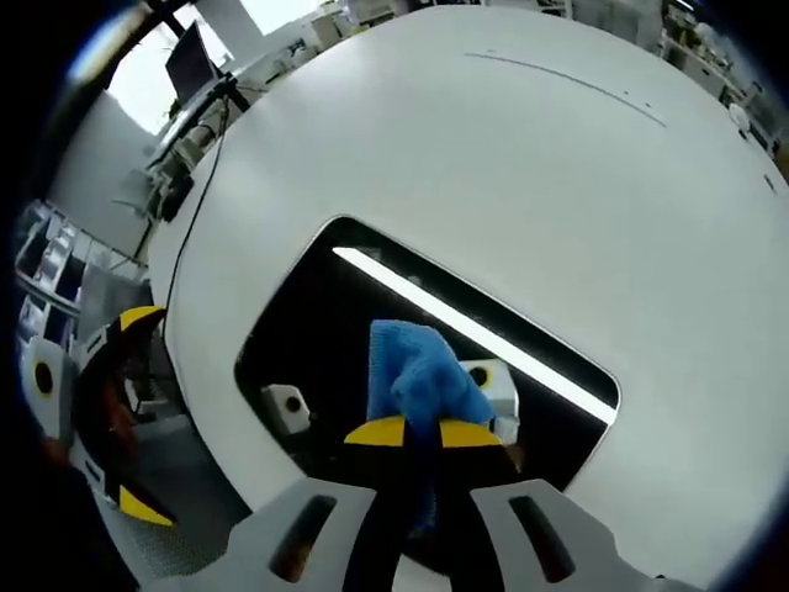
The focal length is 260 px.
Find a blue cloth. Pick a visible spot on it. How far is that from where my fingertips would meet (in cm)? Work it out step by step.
Where the fingertips would meet: pixel (432, 406), depth ≈ 12.8 cm
Blue cloth: pixel (417, 381), depth ≈ 10.1 cm
Ahead = object depth − fingertip depth = 10.1 − 12.8 = -2.7 cm
Right of the fingertips ≈ -0.9 cm
Down from the fingertips ≈ -2.3 cm
Distance = √(ahead² + right² + down²) = √((-2.7)² + (-0.9)² + (-2.3)²) = 3.7 cm
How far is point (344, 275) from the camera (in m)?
0.17
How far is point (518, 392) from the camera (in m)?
0.12
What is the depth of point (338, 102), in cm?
26.2
